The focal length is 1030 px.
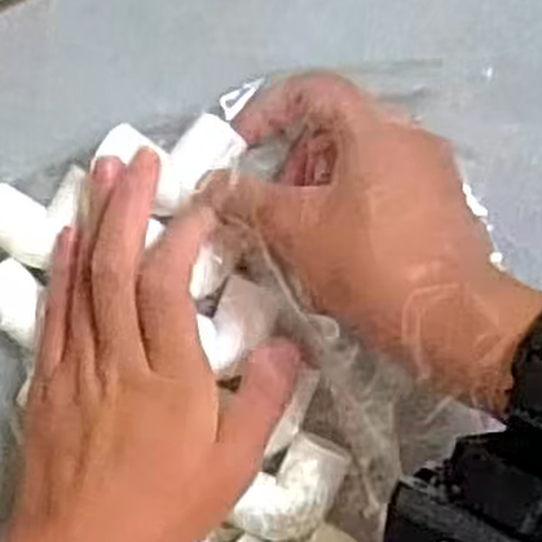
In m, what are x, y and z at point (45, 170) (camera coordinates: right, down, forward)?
(-0.093, -0.042, 0.420)

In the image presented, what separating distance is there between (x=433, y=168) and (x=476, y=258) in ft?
0.113

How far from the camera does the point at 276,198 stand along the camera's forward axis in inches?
14.23

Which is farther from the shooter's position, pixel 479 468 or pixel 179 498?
pixel 179 498

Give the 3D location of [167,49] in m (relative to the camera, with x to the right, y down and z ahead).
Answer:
(-0.043, -0.092, 0.424)

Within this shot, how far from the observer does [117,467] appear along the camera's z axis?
35.9 cm

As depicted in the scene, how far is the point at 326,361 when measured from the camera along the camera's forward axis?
40.6 centimetres

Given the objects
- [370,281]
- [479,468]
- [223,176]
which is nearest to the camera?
[479,468]

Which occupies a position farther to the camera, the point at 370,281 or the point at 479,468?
the point at 370,281

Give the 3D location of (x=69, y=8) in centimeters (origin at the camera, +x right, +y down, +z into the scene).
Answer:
(-8.5, -11.0, 42.6)

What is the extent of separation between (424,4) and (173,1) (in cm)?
10.2

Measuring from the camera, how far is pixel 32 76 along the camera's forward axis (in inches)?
16.80

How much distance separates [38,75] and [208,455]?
0.177m

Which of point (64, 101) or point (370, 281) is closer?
point (370, 281)

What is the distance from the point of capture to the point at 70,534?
0.354 m

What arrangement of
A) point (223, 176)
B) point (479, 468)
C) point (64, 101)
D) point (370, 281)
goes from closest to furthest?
point (479, 468) → point (370, 281) → point (223, 176) → point (64, 101)

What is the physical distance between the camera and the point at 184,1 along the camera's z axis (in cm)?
42.4

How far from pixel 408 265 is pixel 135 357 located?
3.94 inches

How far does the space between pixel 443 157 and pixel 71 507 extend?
0.582 feet

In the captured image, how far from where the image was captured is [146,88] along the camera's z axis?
0.425 metres

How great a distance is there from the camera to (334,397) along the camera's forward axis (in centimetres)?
40.4

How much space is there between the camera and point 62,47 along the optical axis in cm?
42.7

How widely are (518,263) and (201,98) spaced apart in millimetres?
144
